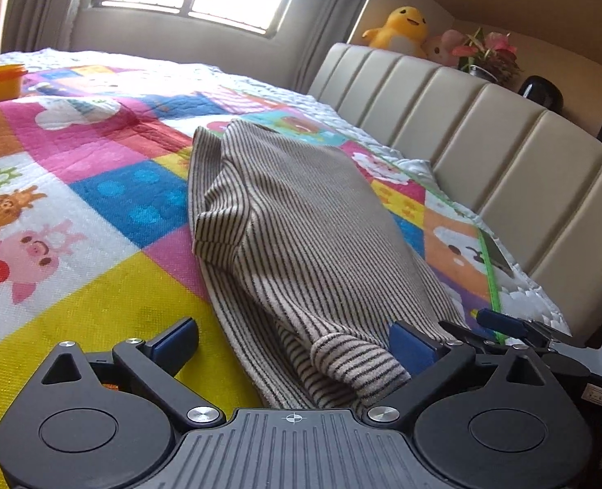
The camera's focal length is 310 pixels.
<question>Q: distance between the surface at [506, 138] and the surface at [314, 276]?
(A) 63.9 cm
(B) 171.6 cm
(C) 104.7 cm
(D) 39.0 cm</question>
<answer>(A)</answer>
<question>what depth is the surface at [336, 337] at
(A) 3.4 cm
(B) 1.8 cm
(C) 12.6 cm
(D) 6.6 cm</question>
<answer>(C)</answer>
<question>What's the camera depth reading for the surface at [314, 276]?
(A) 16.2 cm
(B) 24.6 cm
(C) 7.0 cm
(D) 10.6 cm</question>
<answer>(A)</answer>
